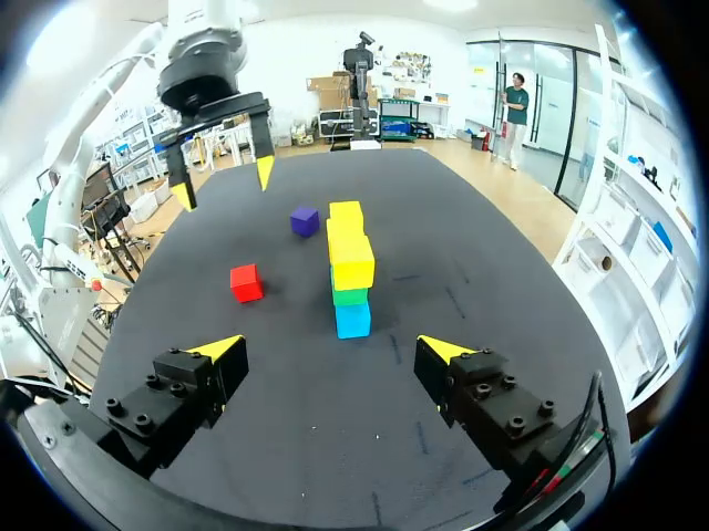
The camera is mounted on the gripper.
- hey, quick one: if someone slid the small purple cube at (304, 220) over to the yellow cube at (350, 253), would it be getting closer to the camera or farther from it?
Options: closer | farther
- closer
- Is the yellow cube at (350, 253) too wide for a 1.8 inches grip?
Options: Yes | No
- No
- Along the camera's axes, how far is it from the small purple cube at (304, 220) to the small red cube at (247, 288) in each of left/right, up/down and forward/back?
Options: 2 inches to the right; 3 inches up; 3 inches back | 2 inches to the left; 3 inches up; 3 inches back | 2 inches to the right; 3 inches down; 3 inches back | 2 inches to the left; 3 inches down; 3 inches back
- 2 inches to the left; 3 inches down; 3 inches back
